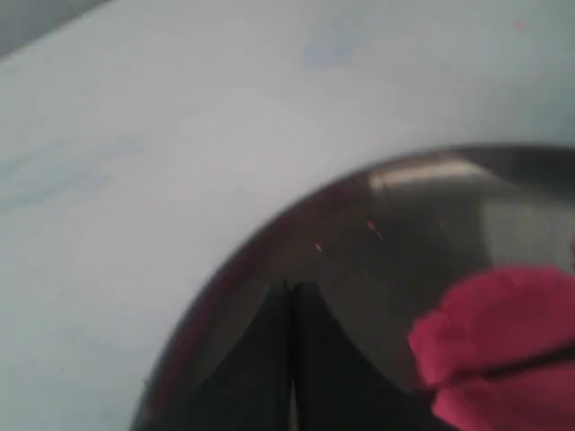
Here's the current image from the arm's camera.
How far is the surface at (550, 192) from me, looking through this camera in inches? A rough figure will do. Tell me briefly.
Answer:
Looks like 8 inches.
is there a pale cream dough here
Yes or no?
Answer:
No.
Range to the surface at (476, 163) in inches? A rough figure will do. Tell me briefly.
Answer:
I'd say 9 inches.
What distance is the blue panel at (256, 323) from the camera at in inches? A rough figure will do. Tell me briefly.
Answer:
I don't see any blue panel in this image.
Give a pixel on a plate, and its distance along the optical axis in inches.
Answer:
(270, 235), 9 inches
